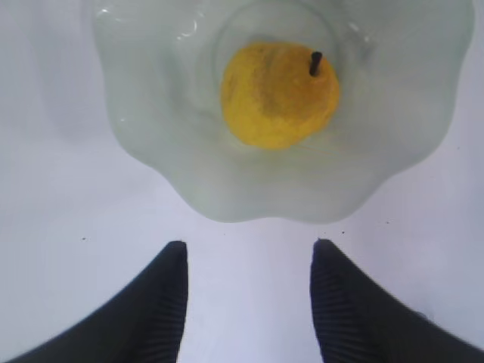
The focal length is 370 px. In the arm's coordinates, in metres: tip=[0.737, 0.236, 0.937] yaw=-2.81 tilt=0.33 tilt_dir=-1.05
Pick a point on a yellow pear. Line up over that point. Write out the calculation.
Yellow pear: at (280, 97)
Where the gripper would land: (258, 213)
Offset right in the picture ≈ 0.012 m
Offset up in the picture ≈ 0.065 m
Picture right, in the arm's axes = (cos(yaw), sin(yaw)) = (cos(-2.81), sin(-2.81)) = (-0.946, -0.326)
Picture up, in the arm's axes = (-sin(yaw), cos(yaw)) = (0.326, -0.946)
Move = offset right × picture right + offset up × picture up = 0.012 × (-0.946, -0.326) + 0.065 × (0.326, -0.946) = (0.010, -0.065) m
Target = tip + move = (0.737, 0.236) + (0.010, -0.065) = (0.747, 0.171) m
Length of the move = √(0.010² + (-0.065)²) = 0.066 m
Already lined up (within 0.02 m)? 0.066 ≥ 0.02, so no
